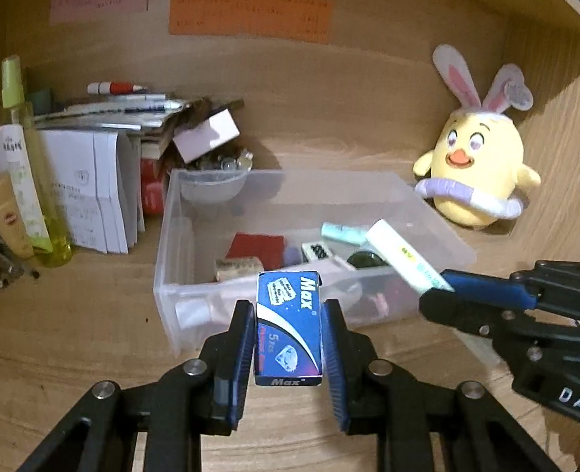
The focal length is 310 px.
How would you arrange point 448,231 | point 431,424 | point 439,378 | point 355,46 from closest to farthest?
point 431,424
point 439,378
point 448,231
point 355,46

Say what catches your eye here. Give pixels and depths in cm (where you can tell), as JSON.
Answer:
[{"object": "small blue box marked Max", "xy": [288, 329], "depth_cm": 11.9}, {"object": "yellow-green spray bottle", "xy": [28, 168], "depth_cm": 19.6}, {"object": "clear plastic bin", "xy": [170, 259]}]

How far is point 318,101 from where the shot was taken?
0.400 meters

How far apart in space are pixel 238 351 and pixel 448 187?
0.372m

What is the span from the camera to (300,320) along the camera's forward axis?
0.121 m

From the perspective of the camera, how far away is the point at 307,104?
0.400m

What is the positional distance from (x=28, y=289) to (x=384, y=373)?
1.092 ft

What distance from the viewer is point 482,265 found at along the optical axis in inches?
13.78

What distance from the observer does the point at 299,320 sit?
0.122 meters

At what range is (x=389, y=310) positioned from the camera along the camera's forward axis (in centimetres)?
24.6

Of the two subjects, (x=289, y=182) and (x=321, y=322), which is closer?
(x=321, y=322)

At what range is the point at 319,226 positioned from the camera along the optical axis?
37.0cm

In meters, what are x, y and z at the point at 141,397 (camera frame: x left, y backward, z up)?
(0.041, -0.069, -0.045)

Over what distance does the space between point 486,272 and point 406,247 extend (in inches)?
10.62

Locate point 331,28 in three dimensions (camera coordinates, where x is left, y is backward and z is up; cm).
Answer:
(-5.5, -33.7, 27.4)

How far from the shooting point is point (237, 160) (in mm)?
361

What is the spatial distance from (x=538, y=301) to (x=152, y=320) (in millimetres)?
278

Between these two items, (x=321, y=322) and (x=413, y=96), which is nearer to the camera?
(x=321, y=322)
